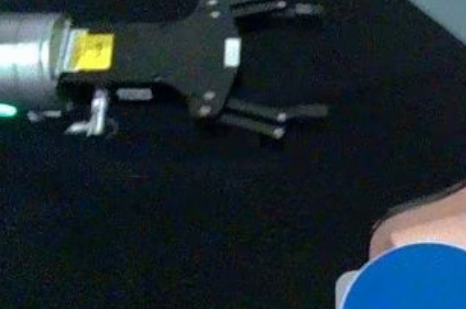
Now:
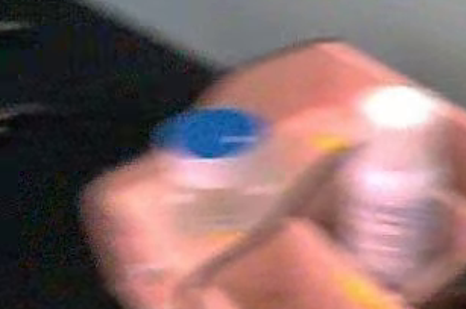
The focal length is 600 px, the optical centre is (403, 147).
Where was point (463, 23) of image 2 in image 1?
out of view
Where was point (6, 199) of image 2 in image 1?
[272, 180]
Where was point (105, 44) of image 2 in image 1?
[376, 15]
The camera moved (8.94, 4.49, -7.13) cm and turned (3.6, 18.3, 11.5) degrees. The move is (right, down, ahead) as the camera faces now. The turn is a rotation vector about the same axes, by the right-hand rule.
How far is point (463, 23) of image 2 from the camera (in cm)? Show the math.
In image 1: out of view, so can't triangulate
Estimated depth ≈ 44.4 cm
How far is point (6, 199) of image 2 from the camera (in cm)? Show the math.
In image 1: (272, 180)
Lens distortion: small
With the camera's turn undone = (272, 180) rotated by (-3.6, -18.3, -11.5) degrees = (63, 275)
Disparity in y = 275 − 199 = 76 px
Pixels from centre = 275 − 147 = 128 px
Depth = (focal length × move down − pixels from centre × move ahead) ÷ disparity = (600 × 4.49 − 128 × (-7.13)) ÷ 76 = (2694 − (-912.64)) ÷ 76 = 3606.64 ÷ 76 = 47.5 cm
